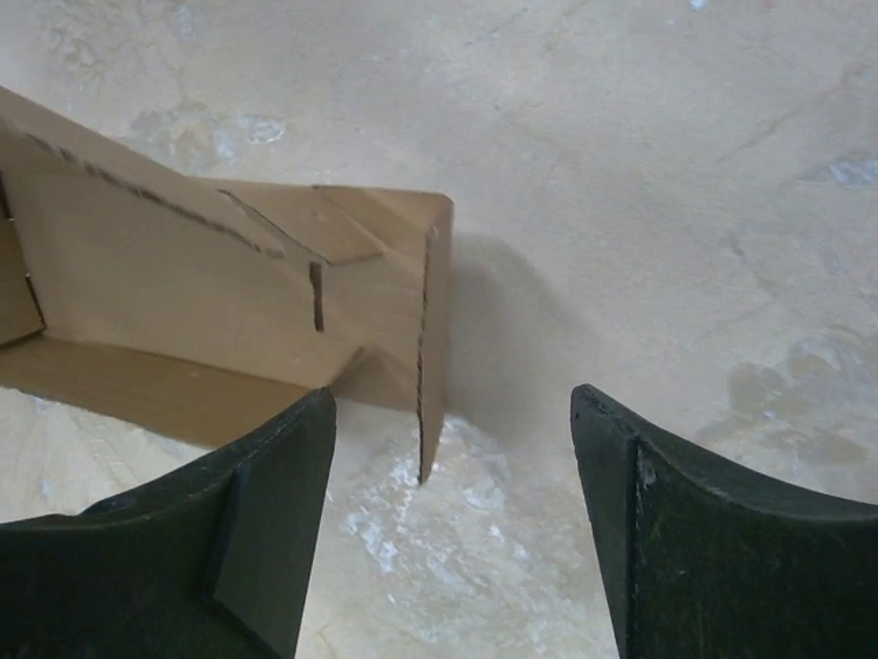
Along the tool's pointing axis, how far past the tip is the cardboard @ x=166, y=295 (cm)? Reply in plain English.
The cardboard @ x=166, y=295 lies ahead of the gripper tips, along the gripper axis, by 8.7 cm.
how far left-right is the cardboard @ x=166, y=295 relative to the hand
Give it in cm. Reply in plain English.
The left/right gap between the gripper fingers and the cardboard @ x=166, y=295 measures 12.8 cm left.
